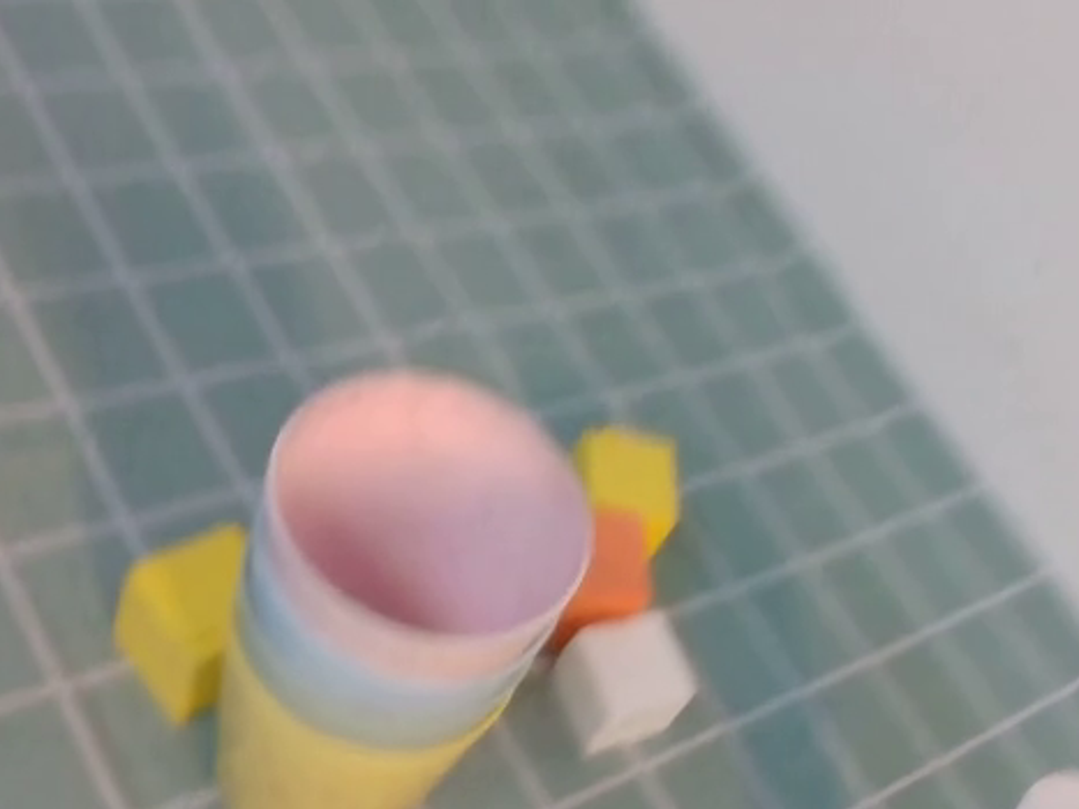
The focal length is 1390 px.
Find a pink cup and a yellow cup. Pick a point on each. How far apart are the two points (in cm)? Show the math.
Pink cup: pixel (426, 521), depth ~ 37.8 cm
Yellow cup: pixel (313, 796), depth ~ 37.7 cm
Offset across the image ~ 8.0 cm
Depth offset = 37.8 - 37.7 = 0.1 cm
Total distance = sqrt(offset across the image**2 + depth offset**2) = sqrt(8.0**2 + 0.1**2) = 8.0 cm
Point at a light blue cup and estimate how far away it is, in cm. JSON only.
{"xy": [354, 703], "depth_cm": 33.5}
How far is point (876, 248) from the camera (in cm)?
68.3
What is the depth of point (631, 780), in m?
0.49
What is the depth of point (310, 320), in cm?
55.0
